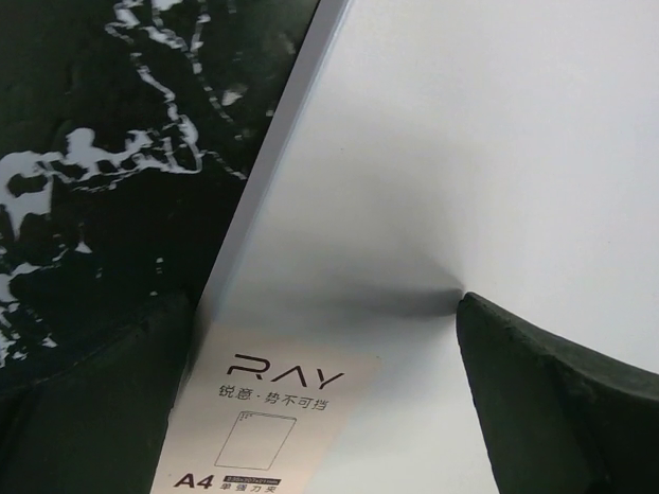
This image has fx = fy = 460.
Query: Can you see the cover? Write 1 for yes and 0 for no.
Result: 1
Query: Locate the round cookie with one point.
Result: I'd need a view that shows the round cookie, and this one doesn't.
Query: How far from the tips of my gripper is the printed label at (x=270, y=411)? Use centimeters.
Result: 4.5 centimeters
